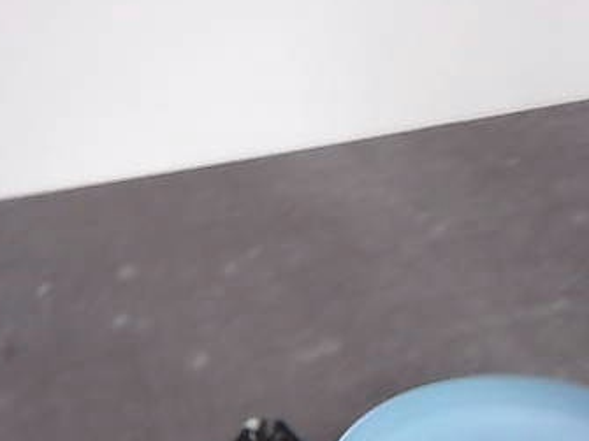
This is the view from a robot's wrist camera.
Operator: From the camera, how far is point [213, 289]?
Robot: The camera is 596 mm from point [213, 289].
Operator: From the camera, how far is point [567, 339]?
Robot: The camera is 524 mm from point [567, 339].
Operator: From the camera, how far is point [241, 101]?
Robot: The camera is 810 mm from point [241, 101].
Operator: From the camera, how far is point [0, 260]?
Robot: The camera is 648 mm from point [0, 260].
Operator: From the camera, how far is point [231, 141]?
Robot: The camera is 824 mm from point [231, 141].
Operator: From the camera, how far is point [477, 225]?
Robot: The camera is 679 mm from point [477, 225].
